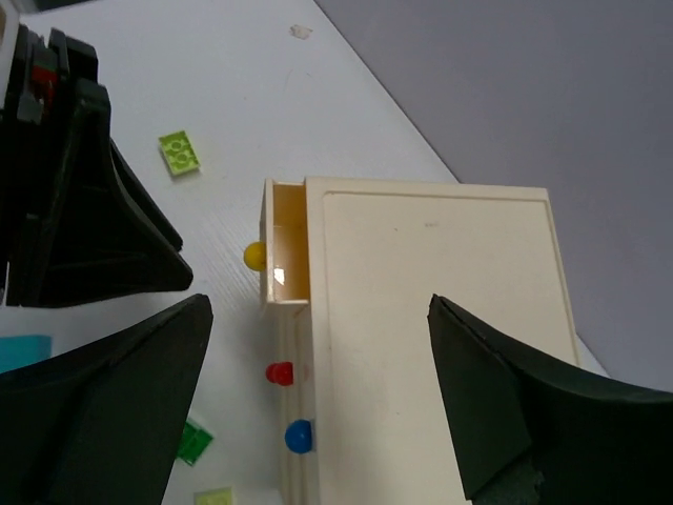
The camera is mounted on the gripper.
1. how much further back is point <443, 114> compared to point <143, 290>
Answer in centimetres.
29.3 cm
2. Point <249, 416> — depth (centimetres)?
42.4 cm
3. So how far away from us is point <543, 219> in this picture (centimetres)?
27.9 cm
